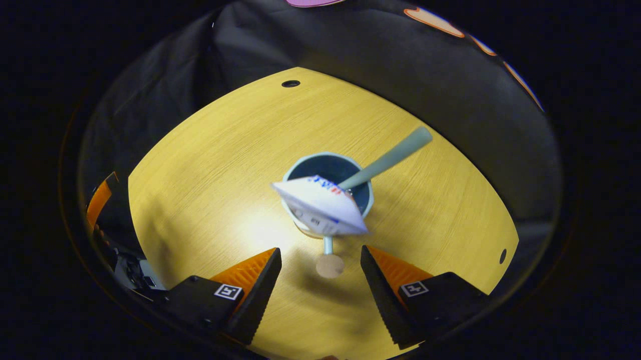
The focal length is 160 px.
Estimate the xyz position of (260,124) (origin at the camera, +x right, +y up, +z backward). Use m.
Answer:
(-0.133, 0.150, -0.315)

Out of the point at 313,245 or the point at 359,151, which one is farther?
the point at 359,151

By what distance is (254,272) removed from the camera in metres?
0.096

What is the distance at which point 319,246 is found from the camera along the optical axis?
0.211 meters

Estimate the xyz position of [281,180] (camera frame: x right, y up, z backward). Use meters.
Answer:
(-0.064, 0.008, -0.256)

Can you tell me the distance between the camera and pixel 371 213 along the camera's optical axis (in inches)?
9.23

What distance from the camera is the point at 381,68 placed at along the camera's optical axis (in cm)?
26.6

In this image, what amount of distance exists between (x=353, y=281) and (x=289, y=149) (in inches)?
10.67

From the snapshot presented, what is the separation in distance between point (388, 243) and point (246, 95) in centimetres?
51.9

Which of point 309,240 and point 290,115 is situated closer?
point 309,240

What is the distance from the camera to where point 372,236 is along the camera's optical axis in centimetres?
21.9

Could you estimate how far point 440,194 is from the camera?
0.246 metres

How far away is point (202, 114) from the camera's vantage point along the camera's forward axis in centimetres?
33.2

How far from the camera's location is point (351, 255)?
206mm

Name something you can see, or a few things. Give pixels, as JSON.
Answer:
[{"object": "small round tan disc", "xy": [330, 266]}]

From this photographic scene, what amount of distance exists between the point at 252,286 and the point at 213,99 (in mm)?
1059

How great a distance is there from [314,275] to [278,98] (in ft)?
1.441

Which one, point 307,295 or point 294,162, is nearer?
point 307,295
